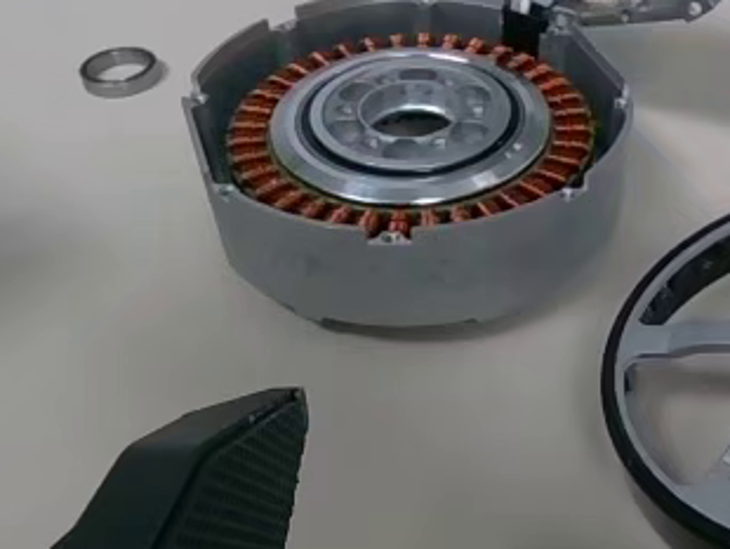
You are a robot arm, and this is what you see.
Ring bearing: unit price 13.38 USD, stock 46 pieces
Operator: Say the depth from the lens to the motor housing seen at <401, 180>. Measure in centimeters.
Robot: Roughly 18.4 centimetres.
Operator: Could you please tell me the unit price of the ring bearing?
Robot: 13.38 USD
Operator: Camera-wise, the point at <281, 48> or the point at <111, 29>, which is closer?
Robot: The point at <281, 48>.
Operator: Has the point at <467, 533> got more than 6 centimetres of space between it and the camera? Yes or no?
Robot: Yes.
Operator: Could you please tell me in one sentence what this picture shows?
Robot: It shows a partly assembled motor with copper windings in a grey housing on a pale surface, with a small metal ring, a spoked wheel-like part and a dark gripper finger around it.
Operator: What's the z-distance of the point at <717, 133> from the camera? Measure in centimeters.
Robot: Roughly 22.4 centimetres.
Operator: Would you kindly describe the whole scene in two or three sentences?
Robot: An open grey housing sits on a pale, plain surface, with a ring of copper coils around a shiny metal centre. A small metal ring lies to its left, and a round, spoked grey part with a black rim is partly visible at the right edge. A dark, ridged gripper finger reaches in from the bottom left.
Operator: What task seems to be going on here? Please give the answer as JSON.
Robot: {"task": "assembling or disassembling an electric motor"}
